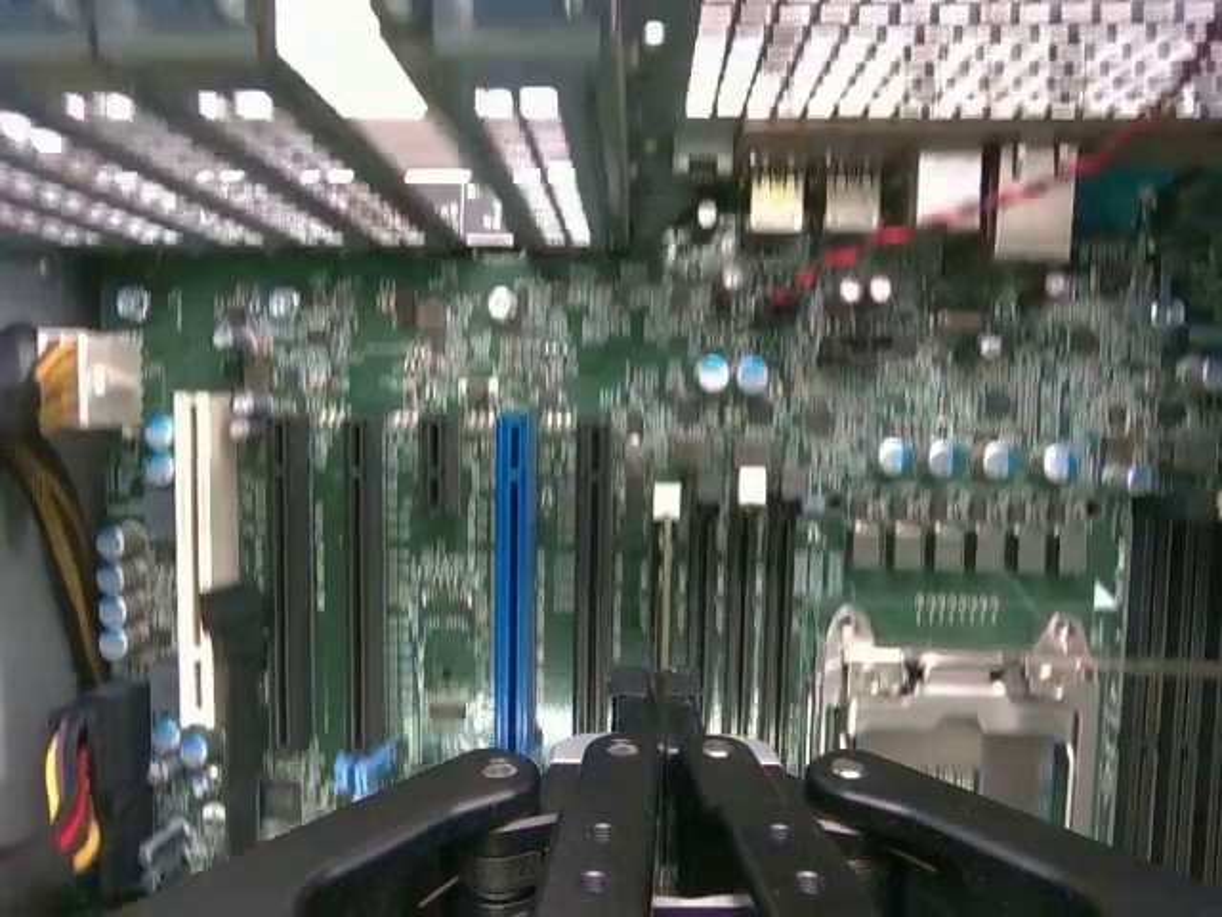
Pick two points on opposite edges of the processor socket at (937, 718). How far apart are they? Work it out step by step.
Physical size ~ 7.4 cm
Edge pixels: (818, 714), (1099, 725)
Size in the image = sqrt((1099 - 818)**2 + (725 - 714)**2) = 281 px
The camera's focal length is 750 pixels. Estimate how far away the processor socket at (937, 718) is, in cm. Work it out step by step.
Depth = focal length * physical size / size in the image = 750 * 7.4 / 281 = 19.8 cm
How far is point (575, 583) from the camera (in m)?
0.201
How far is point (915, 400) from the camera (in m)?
0.195
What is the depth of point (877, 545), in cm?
19.2
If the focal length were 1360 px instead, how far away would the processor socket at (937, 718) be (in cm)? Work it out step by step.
Depth = focal length * physical size / size in the image = 1360 * 7.4 / 281 = 35.8 cm
